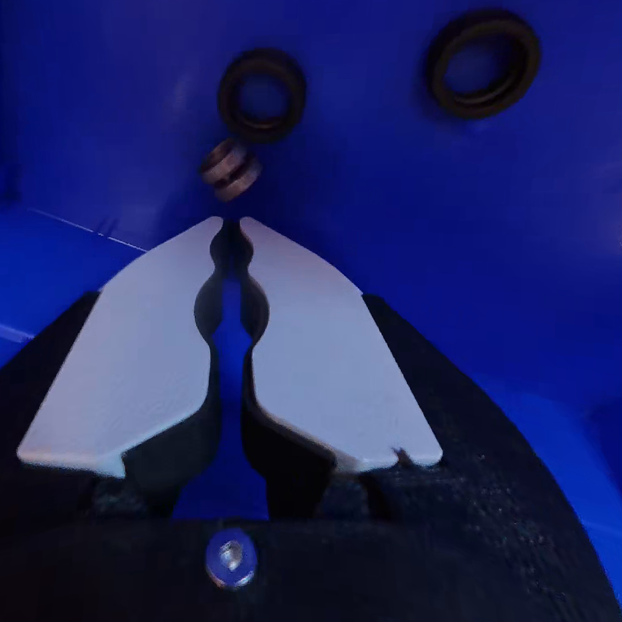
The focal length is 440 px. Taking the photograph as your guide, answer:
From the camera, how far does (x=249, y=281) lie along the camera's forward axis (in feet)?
0.333

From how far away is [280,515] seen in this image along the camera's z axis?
0.131 m

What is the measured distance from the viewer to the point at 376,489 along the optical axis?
0.224ft

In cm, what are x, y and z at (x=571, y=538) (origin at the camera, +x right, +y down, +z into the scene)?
(3.1, 2.7, 6.7)

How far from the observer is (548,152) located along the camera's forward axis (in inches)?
5.25

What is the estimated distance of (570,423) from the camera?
0.220 m

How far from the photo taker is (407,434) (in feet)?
0.244

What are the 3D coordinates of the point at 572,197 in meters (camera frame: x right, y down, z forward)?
(0.075, -0.036, 0.144)

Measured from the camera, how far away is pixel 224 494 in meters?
0.133

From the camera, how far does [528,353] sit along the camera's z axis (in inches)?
7.83

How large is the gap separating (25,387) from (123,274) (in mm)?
34

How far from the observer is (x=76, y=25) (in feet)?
0.334

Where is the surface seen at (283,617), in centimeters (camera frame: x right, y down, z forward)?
(-0.4, 3.1, 5.0)
